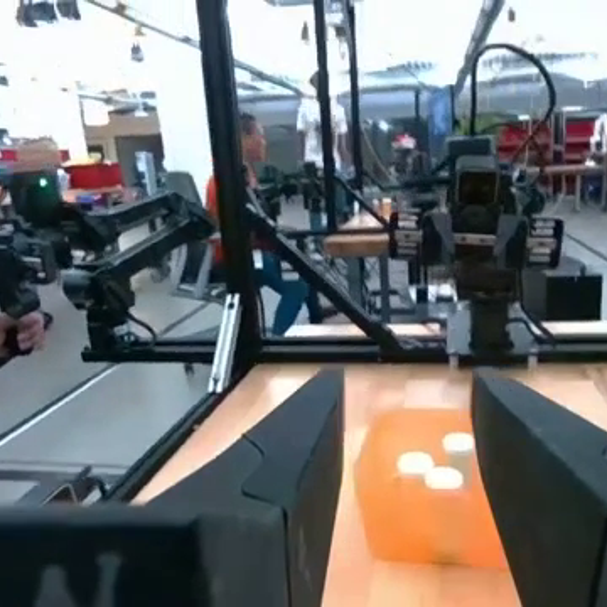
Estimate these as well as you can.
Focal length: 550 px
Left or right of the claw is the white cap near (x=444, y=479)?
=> right
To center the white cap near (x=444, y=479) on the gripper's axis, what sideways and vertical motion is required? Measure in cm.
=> 5 centimetres right, 20 centimetres down
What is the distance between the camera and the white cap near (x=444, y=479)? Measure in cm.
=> about 40 centimetres
